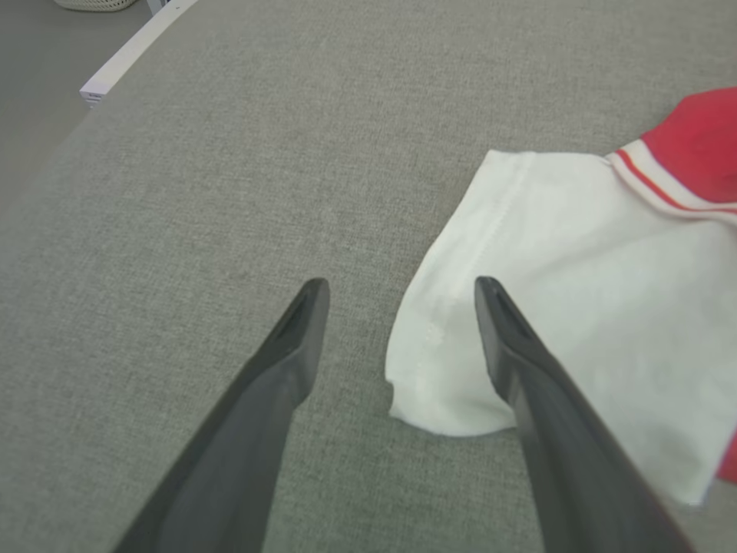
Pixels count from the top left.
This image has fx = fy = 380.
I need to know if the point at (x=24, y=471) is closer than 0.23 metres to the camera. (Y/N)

Y

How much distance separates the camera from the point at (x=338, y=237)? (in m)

0.158 metres.

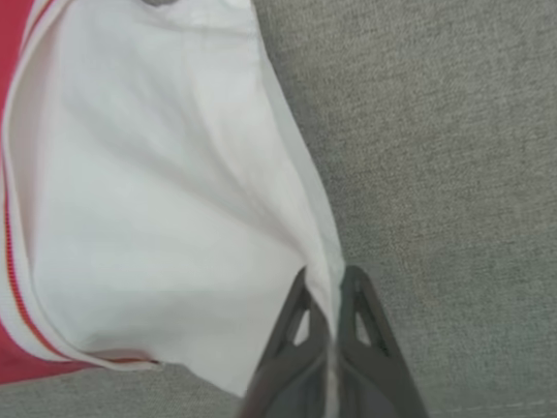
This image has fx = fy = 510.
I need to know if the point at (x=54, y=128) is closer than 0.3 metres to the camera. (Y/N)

Y

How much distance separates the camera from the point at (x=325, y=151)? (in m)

0.157 metres.

